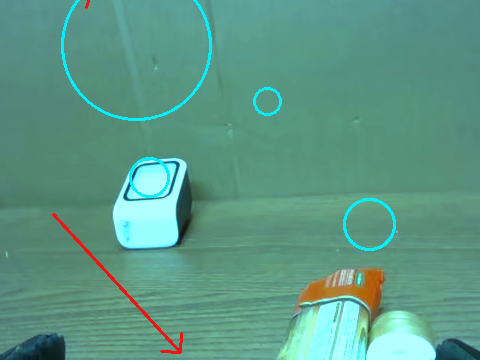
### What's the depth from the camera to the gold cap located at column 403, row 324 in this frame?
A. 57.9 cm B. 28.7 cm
B

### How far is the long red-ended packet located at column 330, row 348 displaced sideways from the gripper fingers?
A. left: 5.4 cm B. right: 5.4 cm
B

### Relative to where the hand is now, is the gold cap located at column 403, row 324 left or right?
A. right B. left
A

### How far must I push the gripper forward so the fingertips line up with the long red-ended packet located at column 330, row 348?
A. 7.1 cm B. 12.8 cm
B

